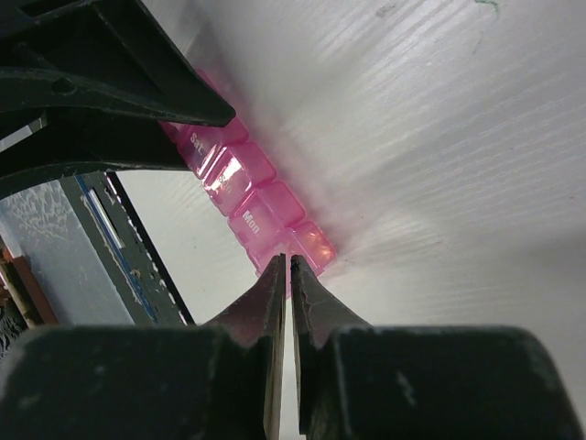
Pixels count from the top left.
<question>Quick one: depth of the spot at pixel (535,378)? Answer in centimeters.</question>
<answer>It's about 3.2cm away.</answer>
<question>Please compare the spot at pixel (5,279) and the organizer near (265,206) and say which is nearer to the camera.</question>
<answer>The organizer near (265,206) is the nearer one.</answer>
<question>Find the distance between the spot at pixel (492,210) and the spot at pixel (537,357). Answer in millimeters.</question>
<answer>I get 124mm.</answer>
